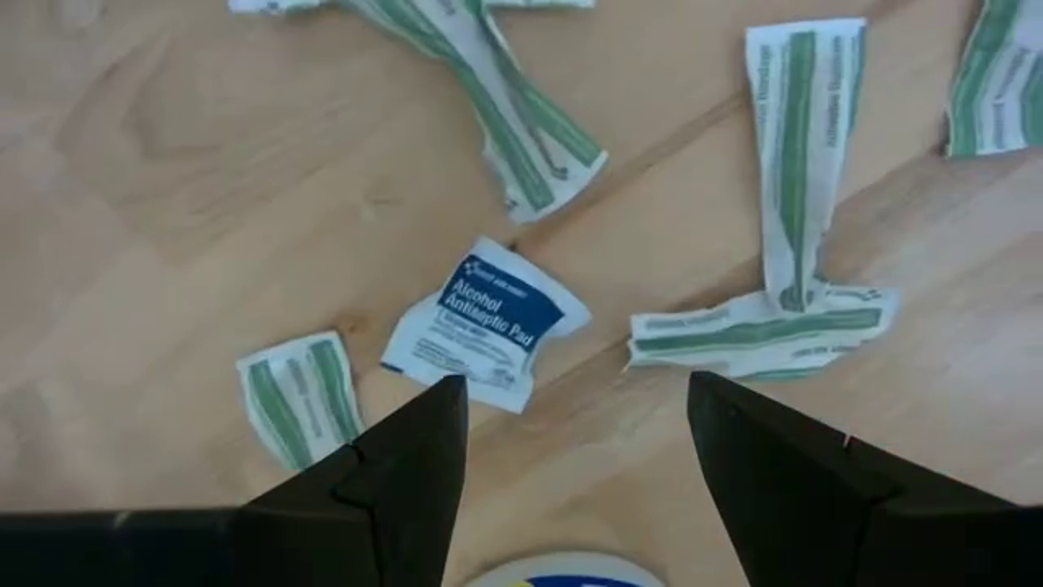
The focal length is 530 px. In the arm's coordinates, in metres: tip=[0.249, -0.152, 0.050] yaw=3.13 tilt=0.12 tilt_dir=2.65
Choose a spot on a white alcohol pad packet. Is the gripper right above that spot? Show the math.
White alcohol pad packet: at (486, 323)
Where the gripper would land: (540, 290)
Error right in the picture ≈ -0.017 m
Error up in the picture ≈ -0.010 m
Picture right, in the arm's axes = (cos(yaw), sin(yaw)) = (cos(3.13), sin(3.13)) = (-1.000, 0.012)
Picture up, in the arm's axes = (-sin(yaw), cos(yaw)) = (-0.012, -1.000)
Move = error right * picture right + error up * picture up = -0.017 * (-1.000, 0.012) + (-0.010) * (-0.012, -1.000) = (0.017, 0.010) m
Target = tip + move = (0.249, -0.152) + (0.017, 0.010) = (0.266, -0.142) m
Length of the move = sqrt(0.017^2 + 0.010^2) = 0.01972 m
Lined up (within 0.02 m)? 0.01972 < 0.02, so yes
